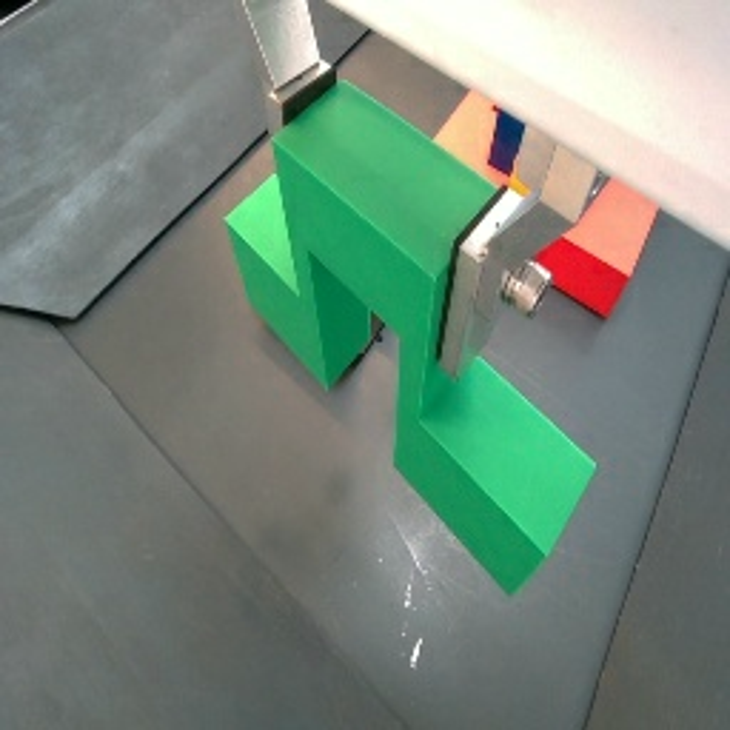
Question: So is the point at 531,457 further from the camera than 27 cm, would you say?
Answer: no

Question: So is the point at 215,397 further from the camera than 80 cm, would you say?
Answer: no

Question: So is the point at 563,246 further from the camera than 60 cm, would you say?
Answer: no

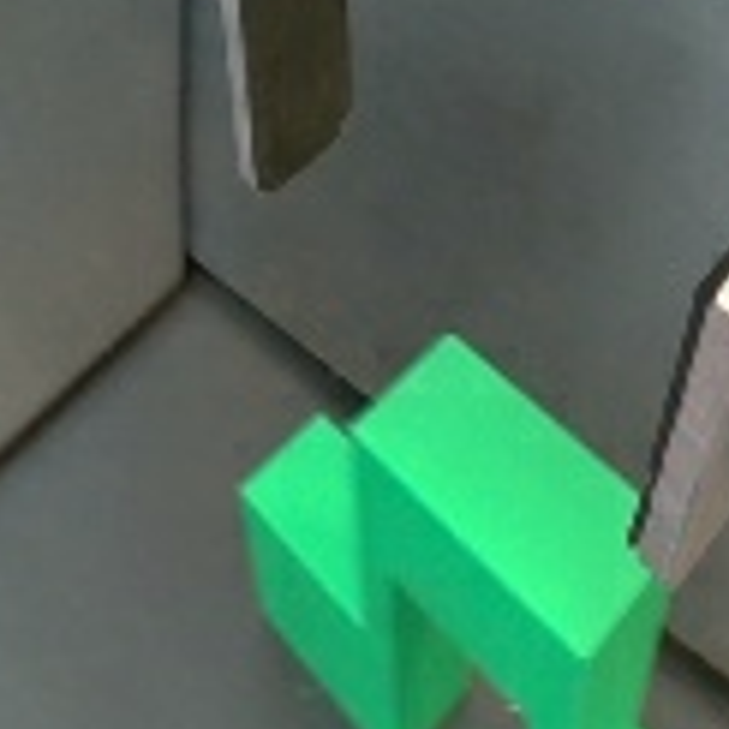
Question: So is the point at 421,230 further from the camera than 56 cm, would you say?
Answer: no

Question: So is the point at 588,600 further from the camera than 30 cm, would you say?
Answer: no

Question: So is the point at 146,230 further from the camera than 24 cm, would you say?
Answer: yes

